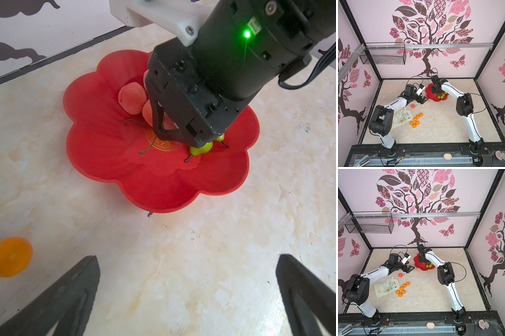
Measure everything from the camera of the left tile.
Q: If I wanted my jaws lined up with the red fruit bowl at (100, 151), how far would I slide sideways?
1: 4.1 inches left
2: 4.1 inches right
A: 1
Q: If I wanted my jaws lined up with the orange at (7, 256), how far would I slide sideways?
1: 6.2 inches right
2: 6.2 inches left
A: 2
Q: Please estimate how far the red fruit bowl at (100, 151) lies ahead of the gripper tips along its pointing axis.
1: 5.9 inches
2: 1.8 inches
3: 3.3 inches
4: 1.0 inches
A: 1
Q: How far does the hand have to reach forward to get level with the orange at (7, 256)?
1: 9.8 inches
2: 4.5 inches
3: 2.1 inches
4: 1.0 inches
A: 3
